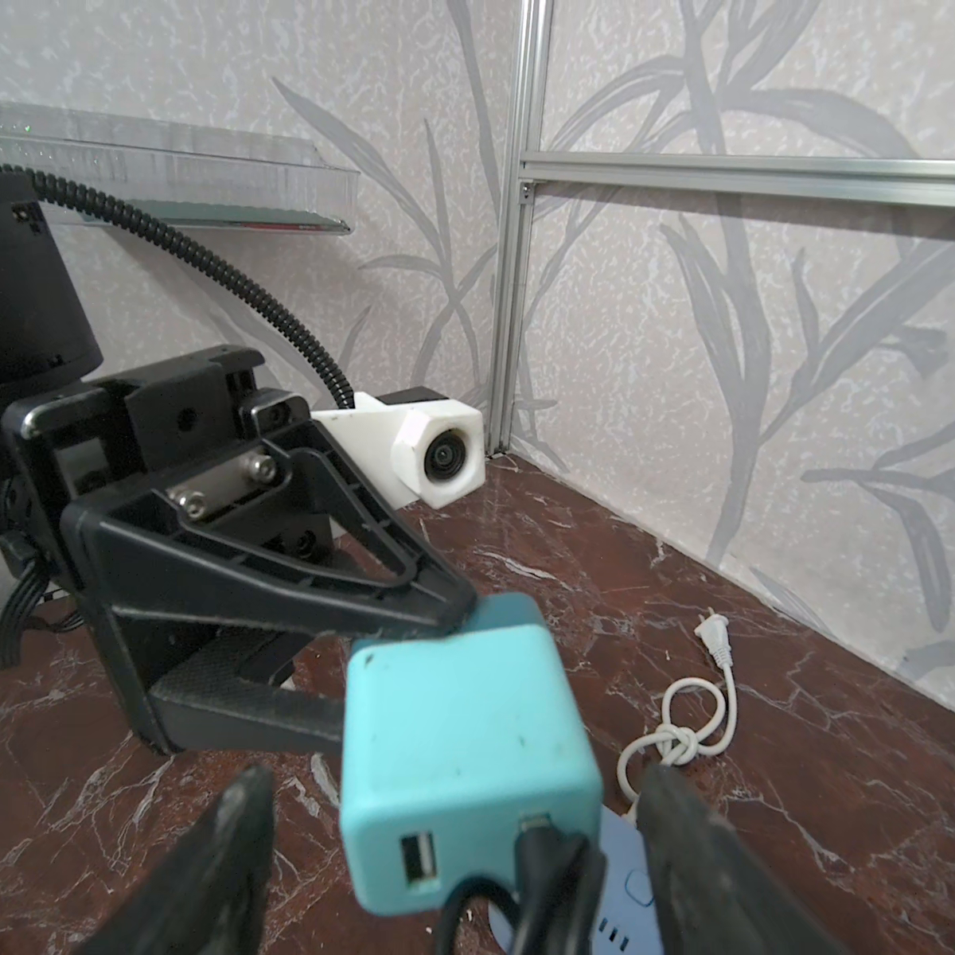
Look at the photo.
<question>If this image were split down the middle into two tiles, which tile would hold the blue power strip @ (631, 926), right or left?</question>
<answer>Right</answer>
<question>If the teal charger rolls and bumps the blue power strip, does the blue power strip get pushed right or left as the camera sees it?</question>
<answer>Right</answer>
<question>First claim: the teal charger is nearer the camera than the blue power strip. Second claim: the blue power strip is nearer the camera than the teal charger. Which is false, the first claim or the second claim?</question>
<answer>The second claim</answer>
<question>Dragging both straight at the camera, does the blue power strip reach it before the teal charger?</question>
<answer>No</answer>
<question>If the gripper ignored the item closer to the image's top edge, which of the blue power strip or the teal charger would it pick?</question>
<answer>The blue power strip</answer>
